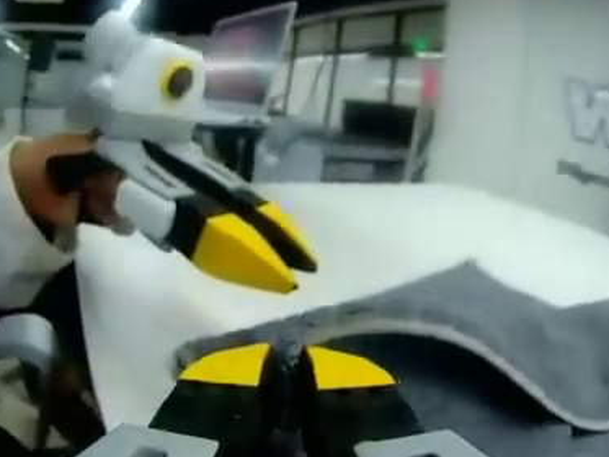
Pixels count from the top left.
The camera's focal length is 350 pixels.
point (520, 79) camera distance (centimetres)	215.5
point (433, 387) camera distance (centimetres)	19.5
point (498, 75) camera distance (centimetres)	227.5
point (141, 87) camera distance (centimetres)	16.8
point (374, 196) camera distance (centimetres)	75.4
